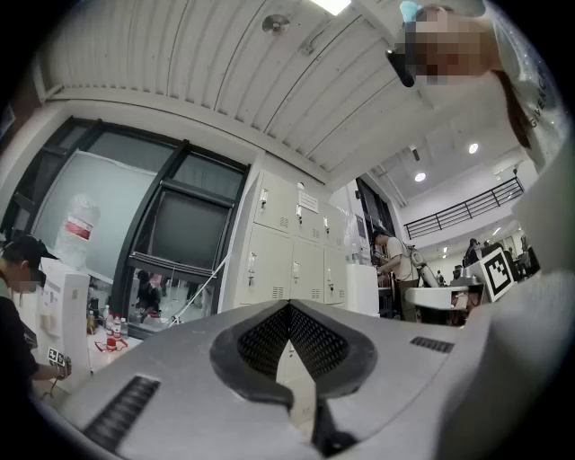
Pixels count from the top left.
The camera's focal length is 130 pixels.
(1) The point at (301, 109) is how far from the camera?
Solution: 1.31 m
(2) Can you tell how much farther the camera is from the point at (375, 205) than from the point at (339, 285)?
Solution: 3.37 m
(3) How much distance separates the camera from the point at (342, 252)?
Solution: 1.18 m
(4) Which has the lower depth value, the point at (306, 151) or the point at (411, 240)?
Solution: the point at (306, 151)
(5) How far into the scene is the point at (213, 151), counting from the camera?
Solution: 1.58 m
